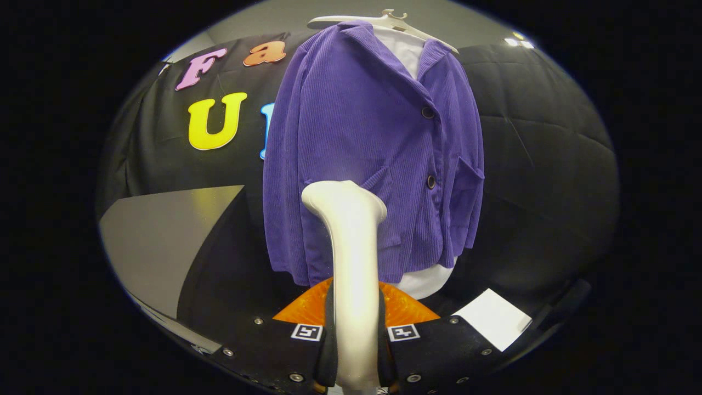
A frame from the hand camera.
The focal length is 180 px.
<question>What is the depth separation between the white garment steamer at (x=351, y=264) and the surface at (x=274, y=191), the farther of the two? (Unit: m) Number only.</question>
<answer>0.119</answer>
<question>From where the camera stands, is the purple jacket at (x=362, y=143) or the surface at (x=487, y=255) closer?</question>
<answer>purple jacket at (x=362, y=143)</answer>
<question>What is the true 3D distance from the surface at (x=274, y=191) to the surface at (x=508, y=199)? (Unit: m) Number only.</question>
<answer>0.762</answer>
